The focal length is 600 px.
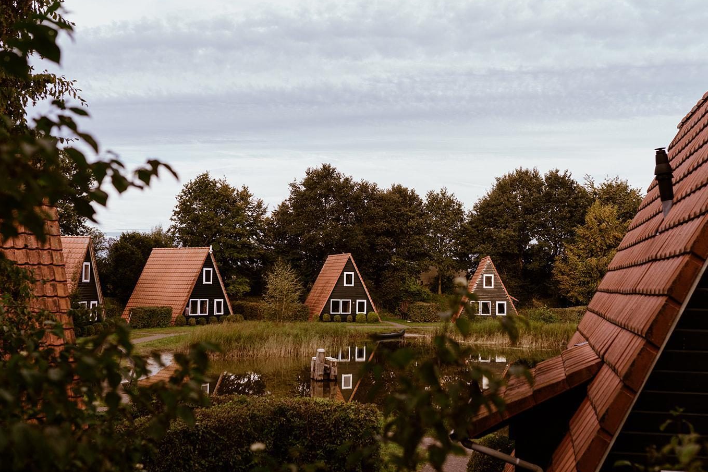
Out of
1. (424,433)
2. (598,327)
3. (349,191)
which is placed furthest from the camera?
(349,191)

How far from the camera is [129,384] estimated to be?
221cm

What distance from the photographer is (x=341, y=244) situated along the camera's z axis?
46148 mm

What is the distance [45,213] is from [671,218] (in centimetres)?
334

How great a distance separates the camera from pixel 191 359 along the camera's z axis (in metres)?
1.62

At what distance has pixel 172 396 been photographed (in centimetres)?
155

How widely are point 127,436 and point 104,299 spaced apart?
35.1 m

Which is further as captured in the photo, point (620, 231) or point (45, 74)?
point (620, 231)

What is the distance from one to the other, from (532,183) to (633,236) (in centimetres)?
4526

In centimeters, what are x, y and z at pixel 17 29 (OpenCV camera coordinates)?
(-79, -49, 144)

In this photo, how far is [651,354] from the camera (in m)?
2.46

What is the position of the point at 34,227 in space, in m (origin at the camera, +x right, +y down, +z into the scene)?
(-0.62, -0.02, 1.19)

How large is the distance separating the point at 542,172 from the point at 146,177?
51524mm

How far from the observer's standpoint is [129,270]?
3835cm

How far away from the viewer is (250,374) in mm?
19737

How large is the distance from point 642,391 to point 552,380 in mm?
667

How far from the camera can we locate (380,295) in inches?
1804

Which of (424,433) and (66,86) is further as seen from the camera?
(66,86)

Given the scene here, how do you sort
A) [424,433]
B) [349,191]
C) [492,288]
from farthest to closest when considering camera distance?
1. [349,191]
2. [492,288]
3. [424,433]

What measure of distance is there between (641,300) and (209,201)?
139ft

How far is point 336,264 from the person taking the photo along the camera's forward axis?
39.4 meters

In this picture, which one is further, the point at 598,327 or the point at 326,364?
the point at 326,364

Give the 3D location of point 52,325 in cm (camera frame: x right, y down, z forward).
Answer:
(-98, 29, 201)
